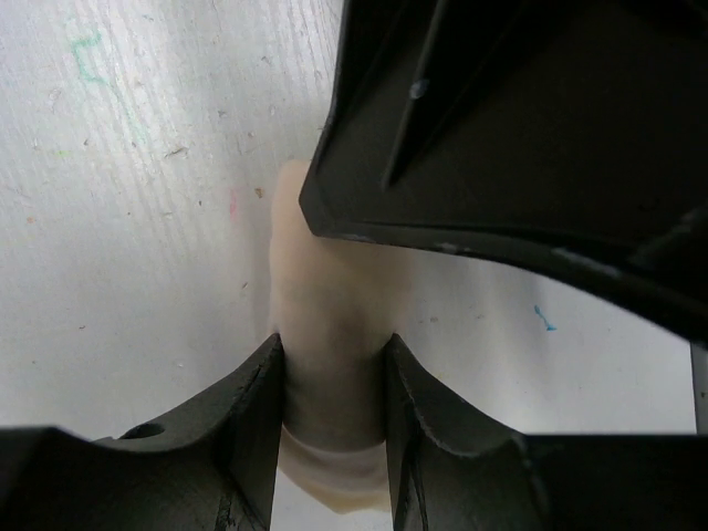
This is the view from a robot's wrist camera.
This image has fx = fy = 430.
Depth estimate for the spot at pixel 21,115, please. Give it in cm. Leave out the unit.
=> 12.6
Depth estimate for the scuffed white table seen at 132,222, please. Give it in cm. Leave out the unit.
=> 13.8
Depth estimate for the spot at pixel 342,188, please. Give it in cm. Leave out the unit.
=> 9.6
Depth estimate for the spot at pixel 64,256, please. Give it in cm. Leave out the unit.
=> 13.4
Depth estimate for the spot at pixel 3,289, please. Give it in cm. Leave out the unit.
=> 13.1
